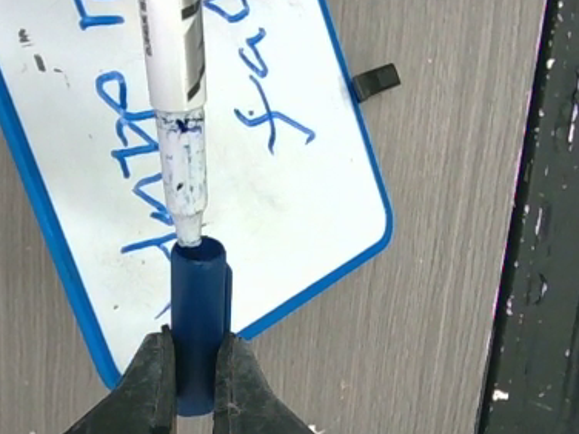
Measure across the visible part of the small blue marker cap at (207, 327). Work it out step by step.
True span ≈ 1.2 cm
Endpoints: (171, 327), (228, 327)
Span in pixels = 228 − 171 = 57 px
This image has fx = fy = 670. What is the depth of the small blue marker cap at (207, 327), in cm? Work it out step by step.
Distance from the camera = focal length × true span / span in pixels = 670 × 1.2 / 57 = 14.1 cm
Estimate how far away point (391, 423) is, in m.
0.420
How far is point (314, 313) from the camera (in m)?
0.415
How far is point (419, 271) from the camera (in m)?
0.401
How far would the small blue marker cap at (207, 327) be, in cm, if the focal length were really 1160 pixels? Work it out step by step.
Distance from the camera = focal length × true span / span in pixels = 1160 × 1.2 / 57 = 24.4 cm
